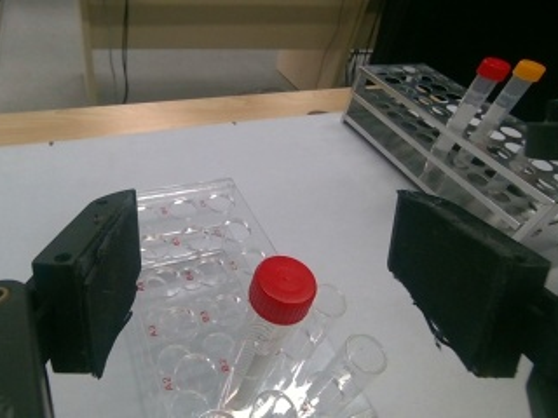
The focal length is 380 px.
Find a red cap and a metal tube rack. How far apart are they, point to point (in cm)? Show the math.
Red cap: pixel (285, 283), depth ≈ 12.1 cm
Metal tube rack: pixel (530, 195), depth ≈ 29.6 cm
Gap across the image ≈ 22.4 cm
Depth gap = 29.6 − 12.1 = 17.5 cm
Straight-line distance = √(gap across the image² + depth gap²) = √(22.4² + 17.5²) = 28.4 cm
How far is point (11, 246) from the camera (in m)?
0.27
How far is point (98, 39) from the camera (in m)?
1.39
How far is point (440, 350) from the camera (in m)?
0.26
